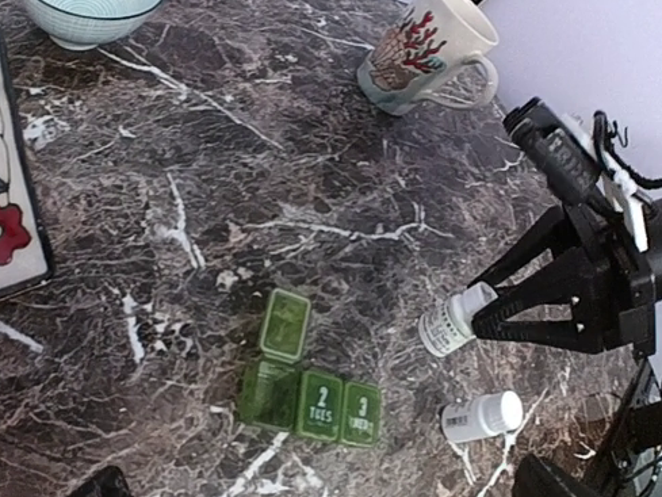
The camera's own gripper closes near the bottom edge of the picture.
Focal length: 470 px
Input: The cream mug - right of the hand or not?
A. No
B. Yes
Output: B
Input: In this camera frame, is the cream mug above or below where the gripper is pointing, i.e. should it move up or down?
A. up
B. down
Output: A
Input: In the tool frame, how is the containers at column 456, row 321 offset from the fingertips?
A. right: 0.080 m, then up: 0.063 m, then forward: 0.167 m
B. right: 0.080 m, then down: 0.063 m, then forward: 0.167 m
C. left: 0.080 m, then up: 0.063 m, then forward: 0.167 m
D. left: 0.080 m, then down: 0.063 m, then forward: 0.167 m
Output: B
